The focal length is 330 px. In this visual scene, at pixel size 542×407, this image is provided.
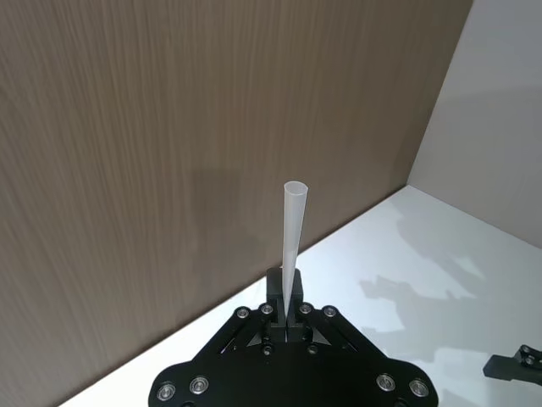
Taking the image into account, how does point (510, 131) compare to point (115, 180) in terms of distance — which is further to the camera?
point (510, 131)

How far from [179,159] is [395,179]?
0.54 meters

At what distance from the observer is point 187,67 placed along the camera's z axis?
0.26 meters

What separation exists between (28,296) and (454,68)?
70.0cm

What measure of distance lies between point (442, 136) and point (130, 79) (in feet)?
2.02

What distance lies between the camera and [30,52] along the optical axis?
0.609ft

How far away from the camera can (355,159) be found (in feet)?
1.73

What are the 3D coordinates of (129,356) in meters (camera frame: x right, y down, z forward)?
(-0.161, 0.173, 0.379)

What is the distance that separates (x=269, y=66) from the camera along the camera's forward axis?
31.3cm

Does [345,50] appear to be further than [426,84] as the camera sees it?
No

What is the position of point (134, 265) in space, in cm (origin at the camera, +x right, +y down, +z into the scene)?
(-12.9, 5.7, 31.6)

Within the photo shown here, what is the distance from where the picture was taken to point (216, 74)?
0.906 ft

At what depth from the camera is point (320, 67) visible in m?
0.36

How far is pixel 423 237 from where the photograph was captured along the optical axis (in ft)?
2.01

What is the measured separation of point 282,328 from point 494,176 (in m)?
0.64

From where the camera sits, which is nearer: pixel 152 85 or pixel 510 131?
pixel 152 85

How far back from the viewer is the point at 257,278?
499 mm

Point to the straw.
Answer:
(292, 230)
